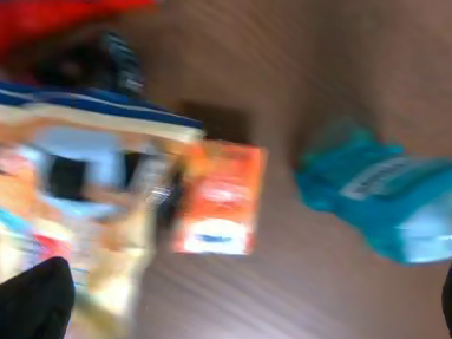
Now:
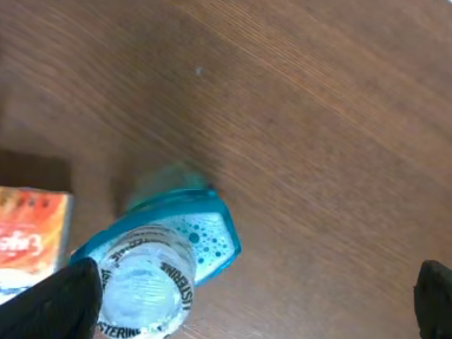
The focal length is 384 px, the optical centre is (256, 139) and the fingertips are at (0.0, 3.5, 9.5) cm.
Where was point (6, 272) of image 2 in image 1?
[215, 222]
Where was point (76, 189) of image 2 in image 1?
[255, 141]
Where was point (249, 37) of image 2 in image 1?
out of view
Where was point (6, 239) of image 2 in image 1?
[214, 190]
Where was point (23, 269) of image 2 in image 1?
[230, 219]
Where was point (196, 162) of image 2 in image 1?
[361, 117]
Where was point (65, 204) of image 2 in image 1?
[260, 158]
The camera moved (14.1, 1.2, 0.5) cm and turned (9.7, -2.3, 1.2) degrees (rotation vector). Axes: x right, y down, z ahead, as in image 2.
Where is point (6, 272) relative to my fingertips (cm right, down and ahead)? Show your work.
Match in image 1: (215, 222)
Lens distortion: small
Corrected for the turn = (215, 222) rotated by (-9.7, 2.3, -1.2) degrees = (231, 294)
Parallax in x = 231 - 6 = 225 px
Pixels from centre = 231 - 256 = -25 px
Depth = (focal length * move right - pixels from centre * move ahead) / parallax = (384 * 14.1 - (-25) * 0.5) / 225 = (5414.4 - (-12.5)) / 225 = 5426.9 / 225 = 24.1 cm
Right of the camera ≈ -15.9 cm
Down from the camera ≈ 8.5 cm
From the fingertips = (right, down, depth) - fingertips = (-15.9, 8.5, 24.1) - (0.0, 3.5, 9.5) = (-15.9, 5.0, 14.6) cm
Between the fingers? no
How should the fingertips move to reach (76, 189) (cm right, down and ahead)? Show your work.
Match in image 1: (255, 141)
Lens distortion: small
Corrected for the turn = (255, 141) rotated by (-9.7, 2.3, -1.2) degrees = (271, 207)
Parallax in x = 271 - 76 = 195 px
Pixels from centre = 271 - 256 = 15 px
Depth = (focal length * move right - pixels from centre * move ahead) / parallax = (384 * 14.1 - 15 * 0.5) / 195 = (5414.4 - 7.5) / 195 = 5406.9 / 195 = 27.7 cm
Right of the camera = (x - centre x) * depth / focal length = (76 - 256) * 27.7 / 384 = -13.0 cm
Down from the camera = (y - centre y) * depth / focal length = (189 - 139) * 27.7 / 384 = 3.6 cm
From the fingertips = (right, down, depth) - fingertips = (-13.0, 3.6, 27.7) - (0.0, 3.5, 9.5) = (-13.0, 0.1, 18.2) cm
Between the fingers? no
